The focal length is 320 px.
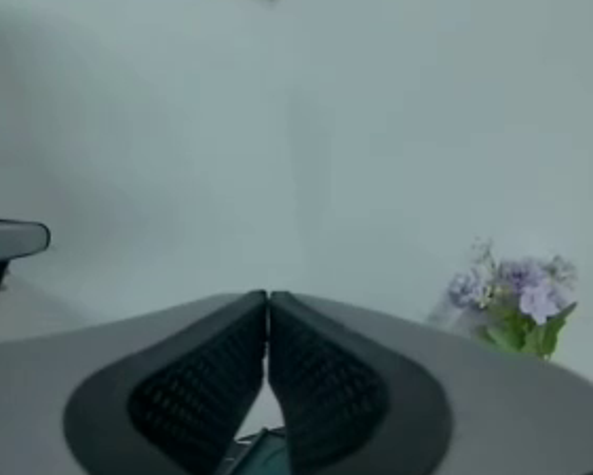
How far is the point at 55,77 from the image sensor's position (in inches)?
12.16

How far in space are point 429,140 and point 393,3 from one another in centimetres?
25.7

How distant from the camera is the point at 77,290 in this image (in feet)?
1.22

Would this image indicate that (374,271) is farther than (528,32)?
Yes

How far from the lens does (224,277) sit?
0.56m

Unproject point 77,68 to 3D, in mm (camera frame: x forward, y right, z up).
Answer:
(327, -299, 208)

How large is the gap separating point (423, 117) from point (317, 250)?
1.085 feet

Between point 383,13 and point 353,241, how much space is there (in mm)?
428

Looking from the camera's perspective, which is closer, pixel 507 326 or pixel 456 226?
pixel 507 326

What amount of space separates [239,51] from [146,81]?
0.22 meters

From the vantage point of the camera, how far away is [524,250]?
0.43 metres

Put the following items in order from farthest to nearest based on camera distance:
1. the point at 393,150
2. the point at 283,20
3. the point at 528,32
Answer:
the point at 283,20, the point at 393,150, the point at 528,32

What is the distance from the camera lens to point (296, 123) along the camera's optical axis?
2.083 ft

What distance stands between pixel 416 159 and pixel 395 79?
0.471ft

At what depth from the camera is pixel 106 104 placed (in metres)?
0.37

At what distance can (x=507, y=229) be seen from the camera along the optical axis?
44.4 cm

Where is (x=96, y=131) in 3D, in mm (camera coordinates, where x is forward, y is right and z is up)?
(365, -272, 127)

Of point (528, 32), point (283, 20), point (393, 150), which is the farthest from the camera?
point (283, 20)

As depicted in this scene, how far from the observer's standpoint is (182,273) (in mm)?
494

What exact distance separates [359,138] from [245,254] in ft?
0.97

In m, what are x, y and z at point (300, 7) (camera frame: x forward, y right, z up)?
(0.563, 0.017, 0.488)

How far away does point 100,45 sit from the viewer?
34.4 cm
